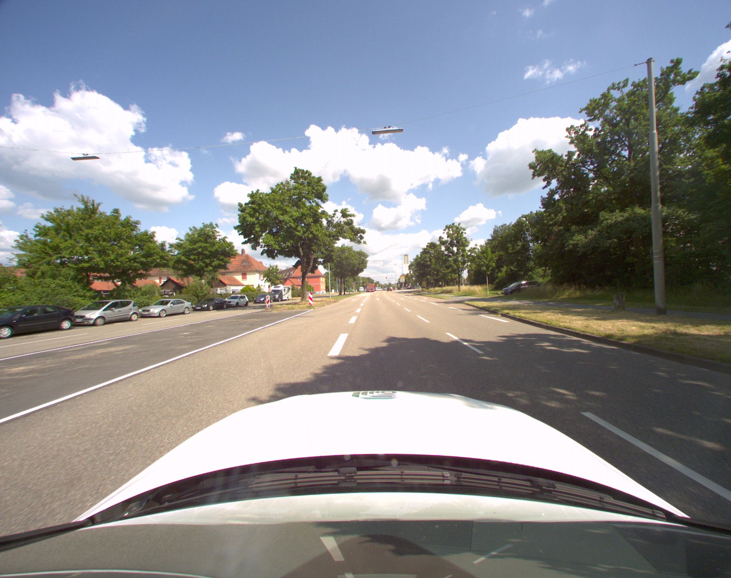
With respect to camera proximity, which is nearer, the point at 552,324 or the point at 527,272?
the point at 552,324

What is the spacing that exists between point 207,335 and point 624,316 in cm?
1519

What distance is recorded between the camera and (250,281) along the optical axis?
6013cm

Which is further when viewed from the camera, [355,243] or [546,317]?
[355,243]

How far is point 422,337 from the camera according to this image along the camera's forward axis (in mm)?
8302

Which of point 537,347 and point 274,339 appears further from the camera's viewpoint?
point 274,339

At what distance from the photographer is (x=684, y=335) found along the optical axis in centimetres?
664

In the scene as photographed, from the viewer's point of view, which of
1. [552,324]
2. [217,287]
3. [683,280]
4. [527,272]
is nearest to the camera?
[552,324]

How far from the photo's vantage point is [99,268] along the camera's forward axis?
19.7m

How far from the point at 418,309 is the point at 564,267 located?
16.0 m

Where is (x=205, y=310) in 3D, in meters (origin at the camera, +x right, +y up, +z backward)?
(-17.21, -2.33, -28.50)

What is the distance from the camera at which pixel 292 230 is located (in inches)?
935

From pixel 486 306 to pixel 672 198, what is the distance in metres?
16.9

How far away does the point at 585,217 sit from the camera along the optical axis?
23.5 m

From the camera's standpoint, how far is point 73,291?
1831 centimetres

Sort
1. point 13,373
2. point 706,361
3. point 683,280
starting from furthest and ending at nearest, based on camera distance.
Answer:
point 683,280, point 13,373, point 706,361

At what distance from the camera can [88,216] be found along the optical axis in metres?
19.2

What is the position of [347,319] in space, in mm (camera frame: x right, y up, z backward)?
(-1177, -1559, -13684)

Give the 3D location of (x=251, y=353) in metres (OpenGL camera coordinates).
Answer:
(-2.89, -1.58, -6.63)

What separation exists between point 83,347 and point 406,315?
12.7 m

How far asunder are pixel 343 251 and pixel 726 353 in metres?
55.4

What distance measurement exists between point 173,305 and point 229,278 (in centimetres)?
3665

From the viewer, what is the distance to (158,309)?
72.5ft
